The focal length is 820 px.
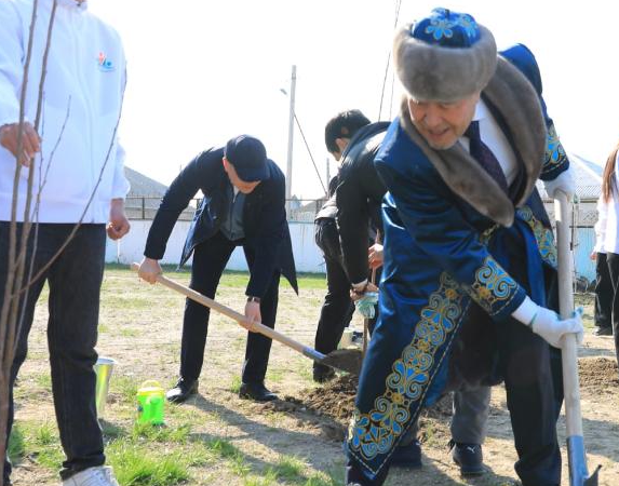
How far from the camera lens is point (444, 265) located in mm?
2696

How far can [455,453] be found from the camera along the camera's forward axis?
362cm

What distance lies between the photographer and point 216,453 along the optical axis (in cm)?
384

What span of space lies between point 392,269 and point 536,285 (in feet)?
1.69

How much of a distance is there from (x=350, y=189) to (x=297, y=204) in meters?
21.7

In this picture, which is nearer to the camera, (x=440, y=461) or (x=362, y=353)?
(x=440, y=461)

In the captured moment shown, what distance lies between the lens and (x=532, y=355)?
2811 millimetres

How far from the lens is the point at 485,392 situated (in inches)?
141

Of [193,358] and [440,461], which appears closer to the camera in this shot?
[440,461]

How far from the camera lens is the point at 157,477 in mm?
3391

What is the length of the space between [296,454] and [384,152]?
5.66ft

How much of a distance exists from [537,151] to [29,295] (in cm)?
178

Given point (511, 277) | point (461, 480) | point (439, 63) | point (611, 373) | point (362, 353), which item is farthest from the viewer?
point (611, 373)

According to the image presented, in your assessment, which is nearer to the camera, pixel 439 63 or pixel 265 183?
pixel 439 63

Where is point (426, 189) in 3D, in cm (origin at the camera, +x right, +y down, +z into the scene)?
(38, -18, 267)

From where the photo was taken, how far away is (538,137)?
2759mm

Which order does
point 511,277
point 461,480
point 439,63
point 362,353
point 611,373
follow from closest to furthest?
point 439,63 < point 511,277 < point 461,480 < point 362,353 < point 611,373

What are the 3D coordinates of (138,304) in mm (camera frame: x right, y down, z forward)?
(-2171, 772, 10739)

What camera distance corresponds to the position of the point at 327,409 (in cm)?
466

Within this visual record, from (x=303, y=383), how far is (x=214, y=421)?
44.6 inches

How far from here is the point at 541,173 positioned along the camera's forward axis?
2953 millimetres

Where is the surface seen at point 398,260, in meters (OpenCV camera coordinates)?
(0.31, 0.06, 2.89)

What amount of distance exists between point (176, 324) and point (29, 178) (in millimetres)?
6844
